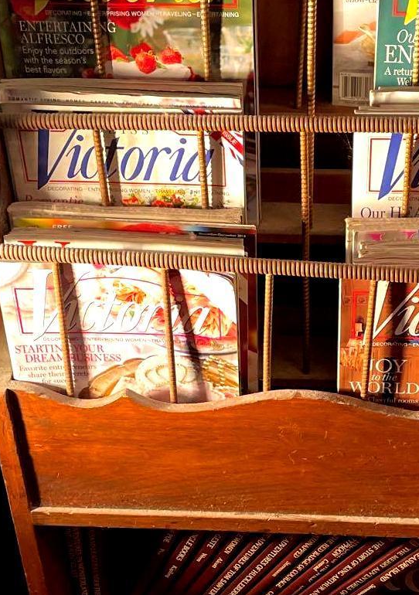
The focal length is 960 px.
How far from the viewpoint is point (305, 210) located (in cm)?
107

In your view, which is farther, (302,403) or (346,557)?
(346,557)

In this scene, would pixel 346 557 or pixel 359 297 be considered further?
pixel 346 557

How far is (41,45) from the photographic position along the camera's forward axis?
1.04 m

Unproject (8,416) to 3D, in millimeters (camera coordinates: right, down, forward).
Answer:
(-229, 137, 1116)

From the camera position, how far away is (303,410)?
1.07 metres

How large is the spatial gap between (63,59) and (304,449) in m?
0.51

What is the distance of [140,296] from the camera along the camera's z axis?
1.10 meters

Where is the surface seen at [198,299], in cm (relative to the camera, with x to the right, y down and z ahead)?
(-1, 0, 110)

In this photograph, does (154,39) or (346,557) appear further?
(346,557)

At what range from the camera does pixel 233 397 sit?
113cm

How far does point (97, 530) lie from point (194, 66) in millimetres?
687

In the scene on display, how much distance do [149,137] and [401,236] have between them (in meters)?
0.29

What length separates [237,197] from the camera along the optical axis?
107 cm

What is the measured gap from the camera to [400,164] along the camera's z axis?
1.02m

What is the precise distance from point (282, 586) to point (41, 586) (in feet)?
1.09

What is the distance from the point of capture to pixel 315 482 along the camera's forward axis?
1138 millimetres

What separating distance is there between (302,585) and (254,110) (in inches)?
27.3

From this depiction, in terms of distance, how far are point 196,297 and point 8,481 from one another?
33 cm

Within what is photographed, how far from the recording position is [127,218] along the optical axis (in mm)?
1070

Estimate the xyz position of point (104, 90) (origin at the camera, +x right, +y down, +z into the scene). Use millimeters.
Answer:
(-108, -215, 1012)
